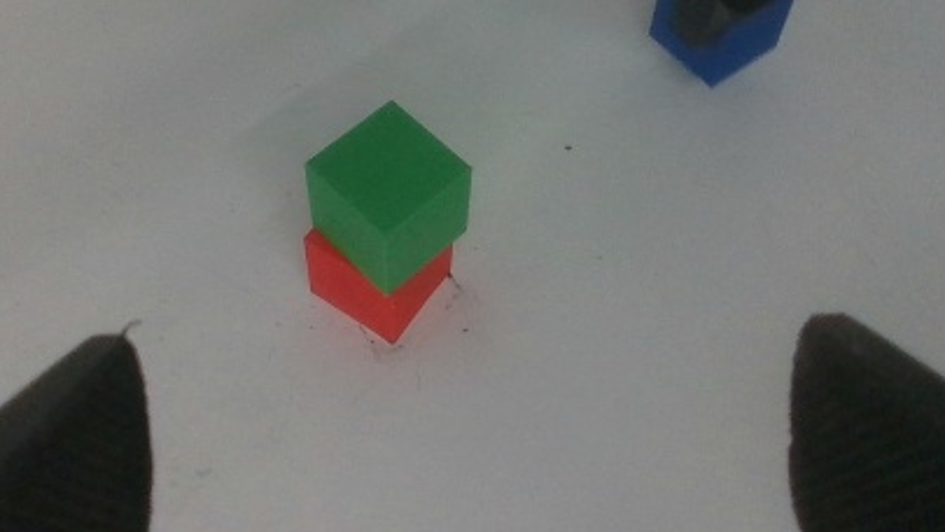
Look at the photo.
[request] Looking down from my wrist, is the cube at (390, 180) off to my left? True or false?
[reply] true
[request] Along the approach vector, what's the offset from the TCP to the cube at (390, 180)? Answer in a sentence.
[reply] Counting only the direction the gripper points, the cube at (390, 180) is ahead of the jaw tips by 12 inches.
